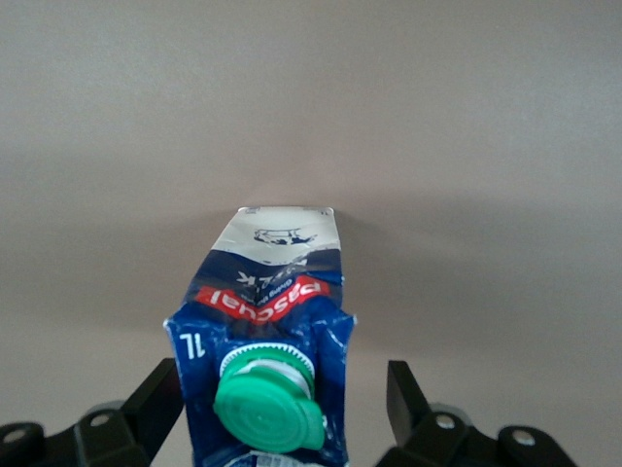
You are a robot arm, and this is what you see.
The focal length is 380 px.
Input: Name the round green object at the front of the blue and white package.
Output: A screw cap
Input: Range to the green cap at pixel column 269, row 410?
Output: 115 mm
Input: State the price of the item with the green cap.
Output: Can't tell from the photo
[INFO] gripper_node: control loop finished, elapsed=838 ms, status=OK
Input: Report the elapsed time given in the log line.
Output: 838 ms
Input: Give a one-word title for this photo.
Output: Carton
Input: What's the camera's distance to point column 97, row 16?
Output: 258 mm
